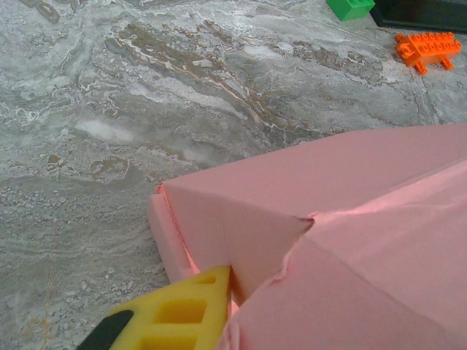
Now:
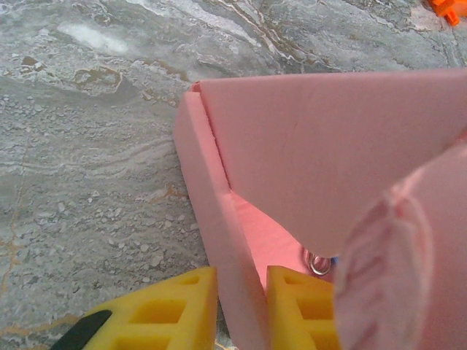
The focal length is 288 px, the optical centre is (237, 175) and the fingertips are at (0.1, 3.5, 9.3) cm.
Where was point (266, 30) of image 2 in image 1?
[251, 103]
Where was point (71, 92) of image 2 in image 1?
[88, 182]
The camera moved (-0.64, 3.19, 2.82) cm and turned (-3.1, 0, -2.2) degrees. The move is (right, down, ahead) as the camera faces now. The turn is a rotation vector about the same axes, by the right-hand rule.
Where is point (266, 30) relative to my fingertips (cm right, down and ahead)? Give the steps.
Same point in image 1: (251, 103)
Lens distortion: small
Corrected for the turn = (251, 103) rotated by (3.1, 0, 2.2) degrees = (254, 87)
Disparity in y = 87 - 30 = 57 px
Pixels from centre = 87 - 175 = -88 px
Depth = (focal length * move down - pixels from centre * move ahead) / disparity = (288 * 3.19 - (-88) * 2.82) / 57 = (918.72 - (-248.16)) / 57 = 1166.88 / 57 = 20.5 cm
Right of the camera = (x - centre x) * depth / focal length = (266 - 237) * 20.5 / 288 = 2.1 cm
Down from the camera = (y - centre y) * depth / focal length = (30 - 175) * 20.5 / 288 = -10.3 cm
From the fingertips = (right, down, depth) - fingertips = (2.1, -10.3, 20.5) - (0.1, 3.5, 9.3) = (2.0, -13.8, 11.2) cm
Between the fingers? no
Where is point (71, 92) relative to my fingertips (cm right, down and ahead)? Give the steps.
Same point in image 1: (88, 182)
Lens distortion: small
Corrected for the turn = (88, 182) rotated by (3.1, 0, 2.2) degrees = (88, 161)
Disparity in y = 161 - 92 = 69 px
Pixels from centre = 161 - 175 = -14 px
Depth = (focal length * move down - pixels from centre * move ahead) / disparity = (288 * 3.19 - (-14) * 2.82) / 69 = (918.72 - (-39.48)) / 69 = 958.2 / 69 = 13.9 cm
Right of the camera = (x - centre x) * depth / focal length = (71 - 237) * 13.9 / 288 = -8.0 cm
Down from the camera = (y - centre y) * depth / focal length = (92 - 175) * 13.9 / 288 = -4.0 cm
From the fingertips = (right, down, depth) - fingertips = (-8.0, -4.0, 13.9) - (0.1, 3.5, 9.3) = (-8.1, -7.5, 4.6) cm
Between the fingers? no
